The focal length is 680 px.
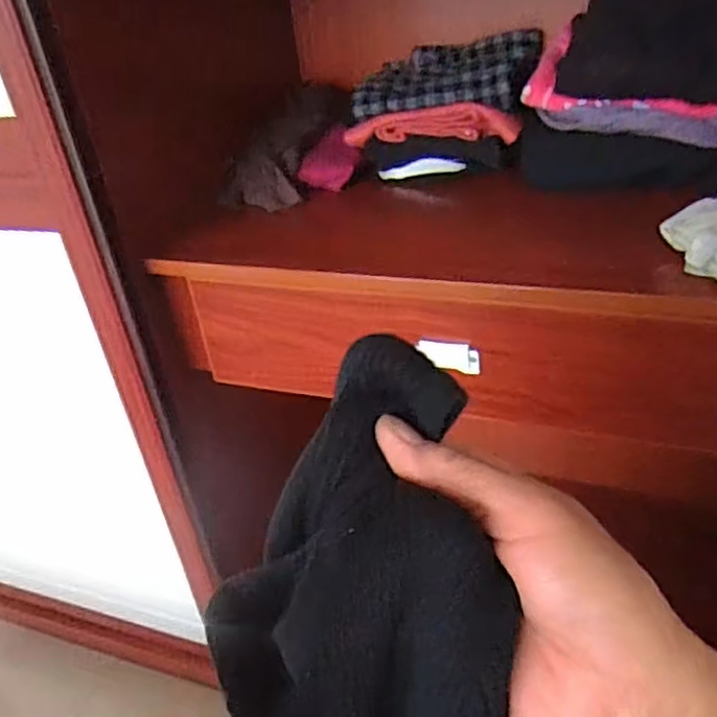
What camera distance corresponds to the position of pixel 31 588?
4.995 feet

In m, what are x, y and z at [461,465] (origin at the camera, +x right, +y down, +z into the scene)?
(0.034, 0.035, 0.223)

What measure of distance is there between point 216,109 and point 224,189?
0.355ft

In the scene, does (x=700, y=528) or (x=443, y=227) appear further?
(x=443, y=227)

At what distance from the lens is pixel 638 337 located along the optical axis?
0.75 metres

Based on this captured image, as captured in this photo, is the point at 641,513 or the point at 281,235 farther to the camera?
the point at 281,235

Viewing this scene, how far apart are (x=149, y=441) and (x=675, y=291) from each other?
0.66 metres

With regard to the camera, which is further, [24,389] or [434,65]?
[24,389]

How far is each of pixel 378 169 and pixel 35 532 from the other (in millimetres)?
1161

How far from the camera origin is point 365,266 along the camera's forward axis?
102.3 cm

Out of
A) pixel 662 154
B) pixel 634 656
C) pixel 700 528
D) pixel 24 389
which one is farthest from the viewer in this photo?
pixel 24 389

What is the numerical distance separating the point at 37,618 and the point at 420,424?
5.240 ft

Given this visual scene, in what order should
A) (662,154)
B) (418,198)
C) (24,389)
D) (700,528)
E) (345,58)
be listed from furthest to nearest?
1. (24,389)
2. (345,58)
3. (418,198)
4. (662,154)
5. (700,528)

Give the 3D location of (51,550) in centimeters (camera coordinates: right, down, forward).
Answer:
(-70.6, 44.2, 155.7)

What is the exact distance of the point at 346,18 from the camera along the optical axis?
1.16 metres

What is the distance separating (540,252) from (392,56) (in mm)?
469

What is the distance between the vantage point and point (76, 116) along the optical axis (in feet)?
2.50

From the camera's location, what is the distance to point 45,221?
74.1 centimetres

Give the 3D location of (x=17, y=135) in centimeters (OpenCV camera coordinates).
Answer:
(-35.3, -23.1, 70.0)

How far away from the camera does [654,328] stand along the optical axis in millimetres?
732

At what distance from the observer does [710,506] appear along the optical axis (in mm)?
736

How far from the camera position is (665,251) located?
699 mm

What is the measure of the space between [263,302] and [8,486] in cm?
100.8
